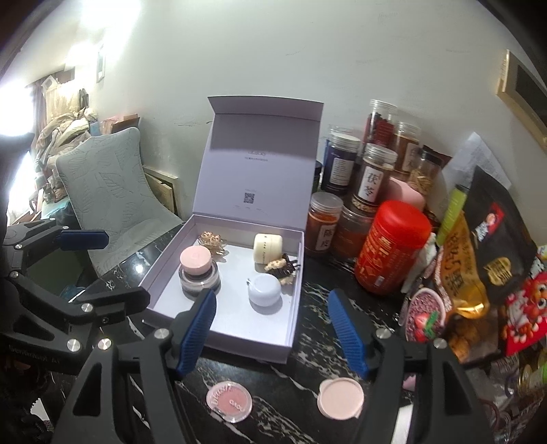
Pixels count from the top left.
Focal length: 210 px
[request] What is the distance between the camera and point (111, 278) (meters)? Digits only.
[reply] 0.314
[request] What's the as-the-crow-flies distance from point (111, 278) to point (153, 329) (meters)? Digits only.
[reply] 0.154
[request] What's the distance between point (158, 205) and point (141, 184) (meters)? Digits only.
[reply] 0.136
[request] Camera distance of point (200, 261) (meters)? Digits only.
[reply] 0.307
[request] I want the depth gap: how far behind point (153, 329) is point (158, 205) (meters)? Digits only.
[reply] 0.656
